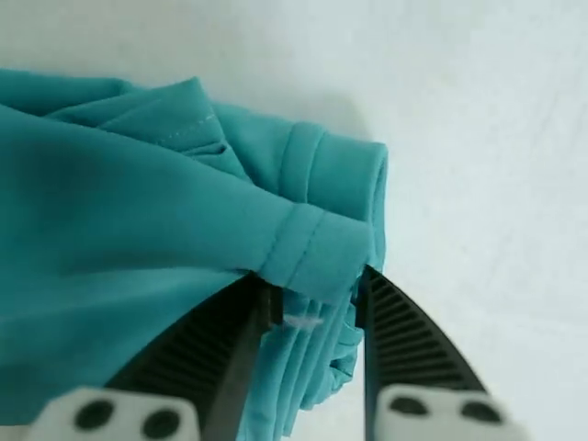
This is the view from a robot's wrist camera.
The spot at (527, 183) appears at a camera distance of 134 mm.
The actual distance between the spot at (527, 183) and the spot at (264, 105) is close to 88 mm.
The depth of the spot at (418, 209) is 140 mm.
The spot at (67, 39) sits 120 mm from the camera.
